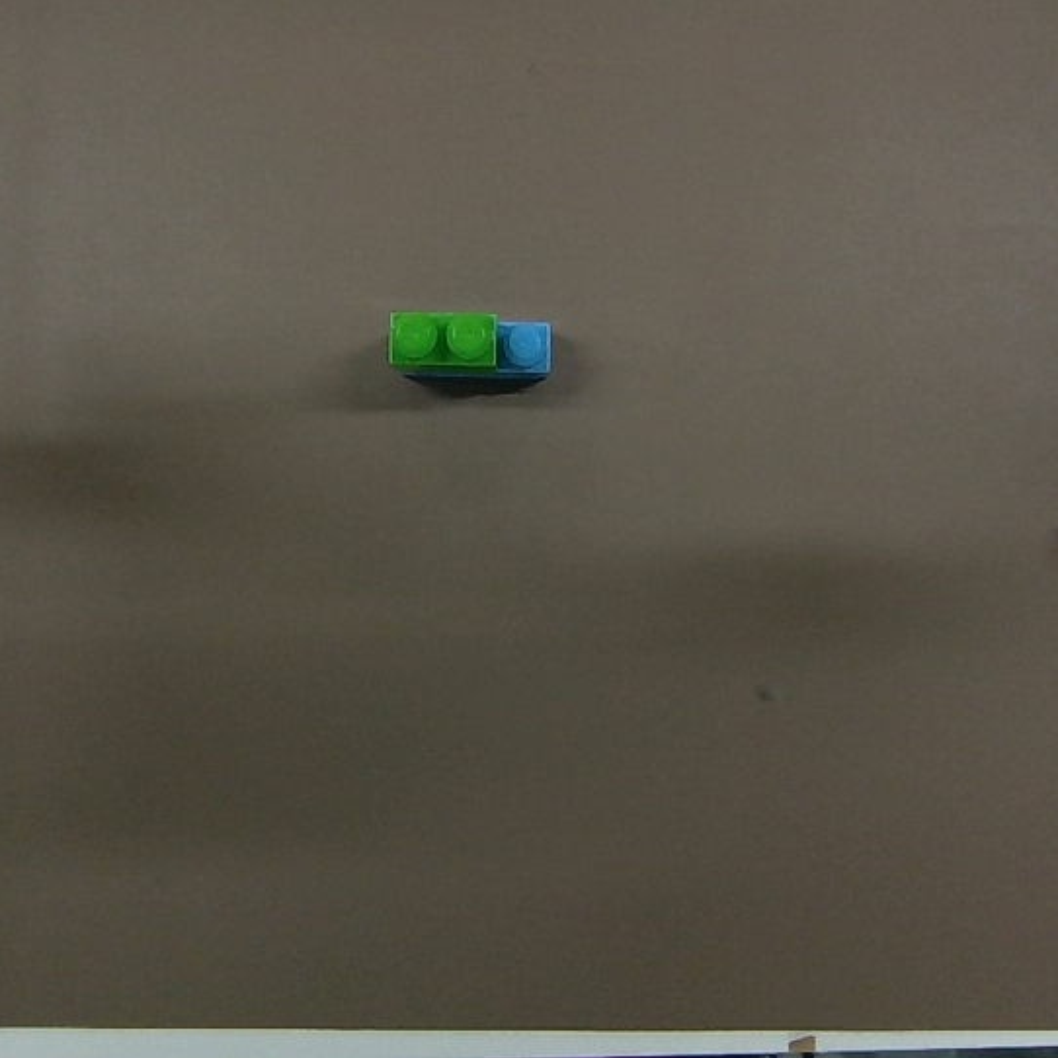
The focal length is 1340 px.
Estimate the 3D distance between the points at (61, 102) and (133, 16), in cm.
7.4
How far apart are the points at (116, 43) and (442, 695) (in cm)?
47.5
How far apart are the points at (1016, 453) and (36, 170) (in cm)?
65.9
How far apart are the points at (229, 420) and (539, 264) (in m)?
0.22
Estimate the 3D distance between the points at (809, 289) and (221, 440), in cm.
39.0
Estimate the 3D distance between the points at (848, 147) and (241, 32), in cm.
40.7
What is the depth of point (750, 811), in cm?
82.4
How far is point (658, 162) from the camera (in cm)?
87.7
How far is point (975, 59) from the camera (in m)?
0.88
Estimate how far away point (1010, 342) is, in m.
0.85
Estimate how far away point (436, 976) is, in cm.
81.4
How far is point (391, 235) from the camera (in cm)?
87.3
